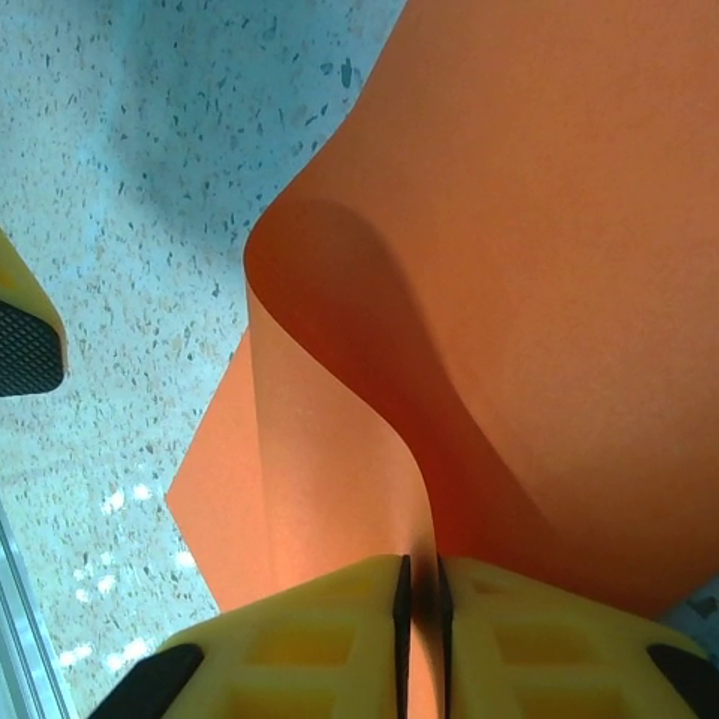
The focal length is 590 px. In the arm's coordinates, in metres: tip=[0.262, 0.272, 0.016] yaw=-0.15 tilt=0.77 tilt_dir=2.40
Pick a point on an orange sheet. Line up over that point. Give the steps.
Orange sheet: at (571, 277)
Going straight down, the gripper lands at: (427, 580)
Error right in the picture ≈ 0.022 m
Error up in the picture ≈ 0.047 m
Picture right, in the arm's axes = (cos(yaw), sin(yaw)) = (cos(-0.15), sin(-0.15)) = (0.989, -0.149)
Picture up, in the arm's axes = (-sin(yaw), cos(yaw)) = (0.149, 0.989)
Move = error right × picture right + error up × picture up = 0.022 × (0.989, -0.149) + 0.047 × (0.149, 0.989) = (0.029, 0.043) m
Goal = tip + move = (0.262, 0.272) + (0.029, 0.043) = (0.291, 0.315) m
Distance to move = √(0.029² + 0.043²) = 0.052 m
Lined up before the move (within 0.02 m)? 0.052 ≥ 0.02, so no
